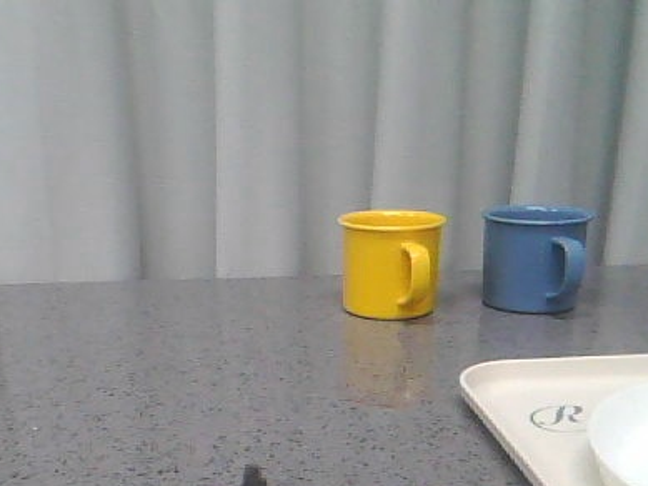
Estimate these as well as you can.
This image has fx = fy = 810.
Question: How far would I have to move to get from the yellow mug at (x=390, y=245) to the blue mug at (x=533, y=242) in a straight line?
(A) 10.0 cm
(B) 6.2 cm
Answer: (A)

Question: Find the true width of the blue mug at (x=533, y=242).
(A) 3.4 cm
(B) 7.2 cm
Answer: (B)

